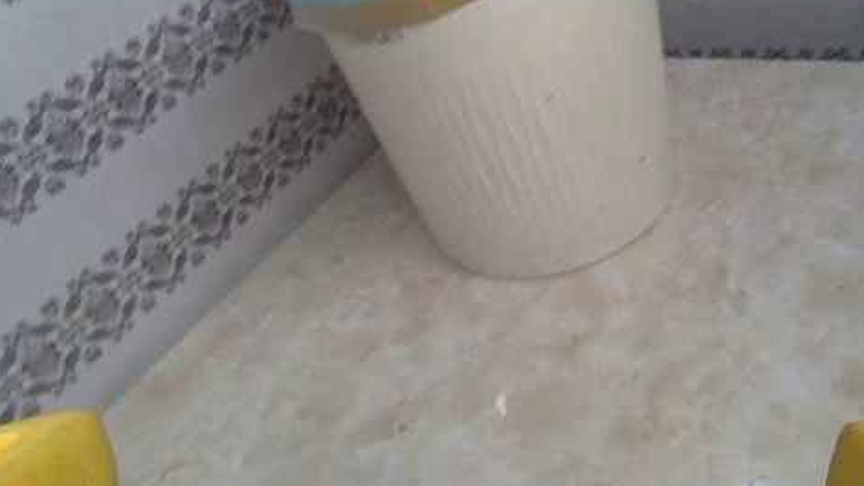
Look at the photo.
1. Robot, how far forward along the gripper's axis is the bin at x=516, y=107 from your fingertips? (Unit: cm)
The along-axis distance from the fingertips to the bin at x=516, y=107 works out to 38.4 cm.
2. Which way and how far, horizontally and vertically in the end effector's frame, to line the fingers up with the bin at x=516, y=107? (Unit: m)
Aligning the claw with the bin at x=516, y=107 in gripper coordinates takes 0.030 m to the right and 0.088 m down.
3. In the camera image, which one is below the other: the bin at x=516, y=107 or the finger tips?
In the camera image, the finger tips are below the bin at x=516, y=107.
